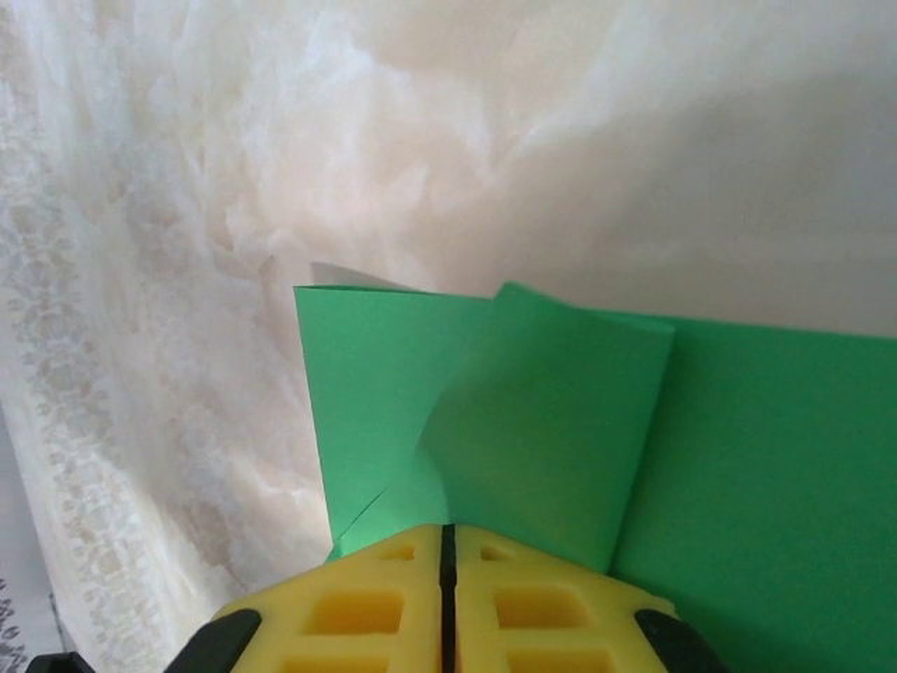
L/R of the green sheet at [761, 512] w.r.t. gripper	right
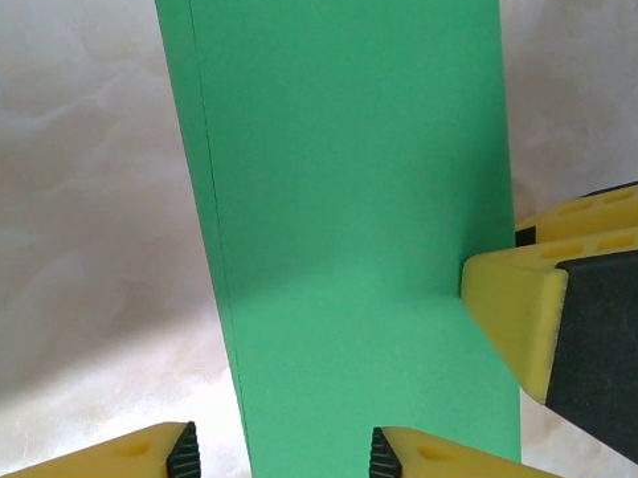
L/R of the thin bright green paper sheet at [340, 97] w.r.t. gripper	right
